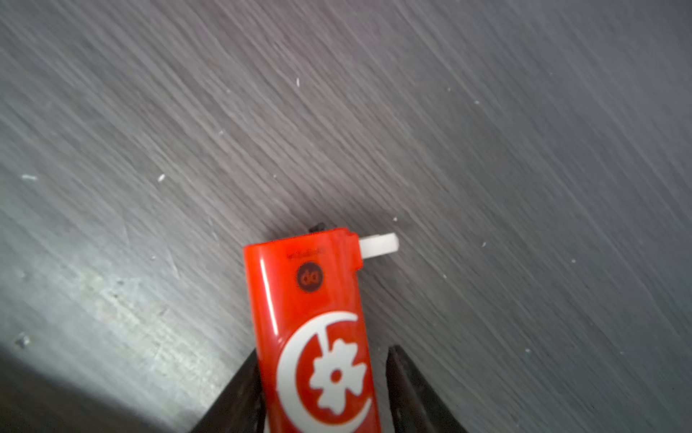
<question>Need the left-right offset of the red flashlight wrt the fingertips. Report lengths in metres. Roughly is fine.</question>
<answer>left 0.01m</answer>
